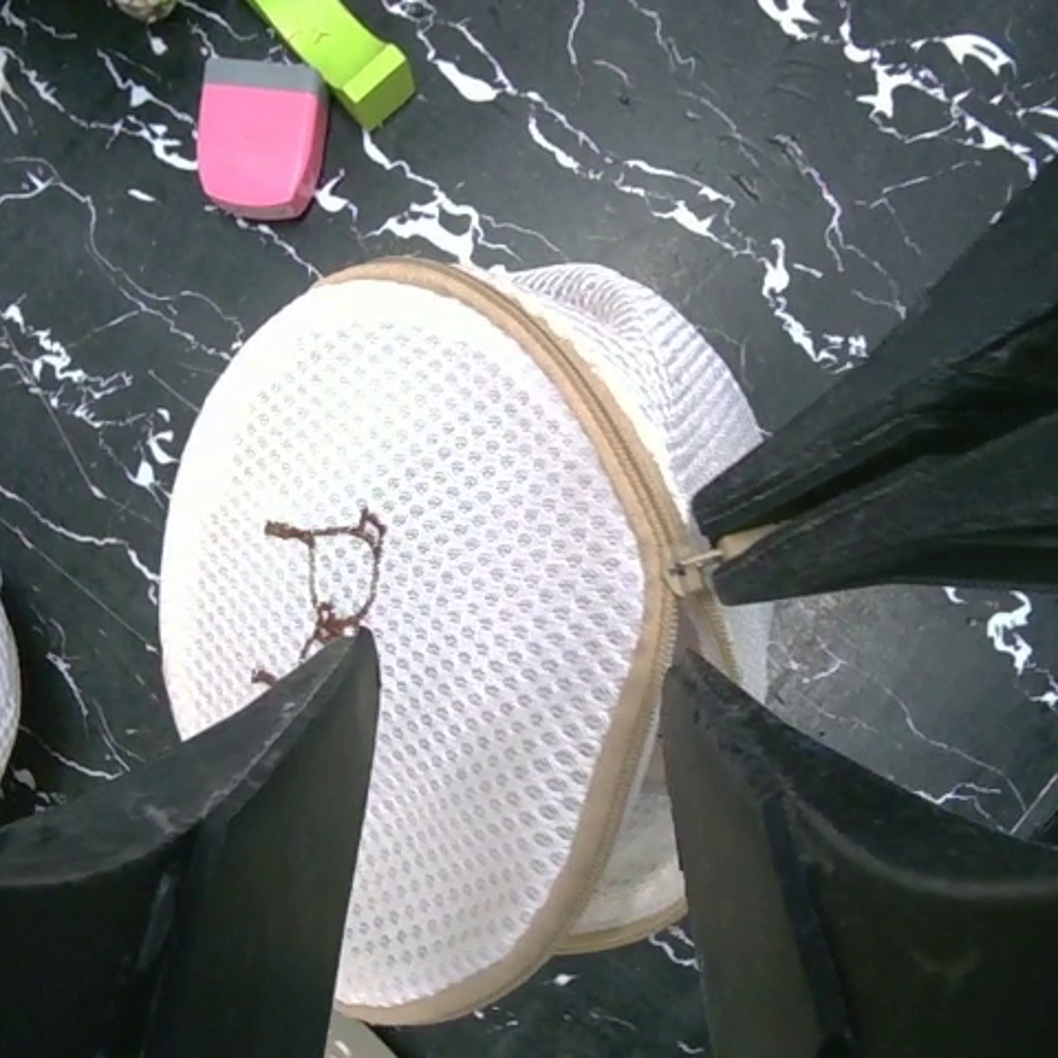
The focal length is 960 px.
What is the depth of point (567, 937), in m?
0.185
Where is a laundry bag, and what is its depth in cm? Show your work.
Location: (470, 428)
Edges: (442, 265), (487, 1002)
Apparent span = √((487 - 442)² + (1002 - 265)²) = 738 px
Real span ≈ 14.6 cm
Depth = focal length × real span / apparent span = 960 × 14.6 / 738 = 19.0 cm
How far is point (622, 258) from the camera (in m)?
0.361
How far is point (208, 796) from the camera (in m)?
0.083
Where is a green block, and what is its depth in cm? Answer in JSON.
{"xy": [360, 65], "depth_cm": 34.6}
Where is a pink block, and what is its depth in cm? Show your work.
Location: (261, 98)
Edges: (253, 219), (267, 65)
Apparent span = √((267 - 253)² + (219 - 65)²) = 155 px
Real span ≈ 5.5 cm
Depth = focal length × real span / apparent span = 960 × 5.5 / 155 = 34.1 cm
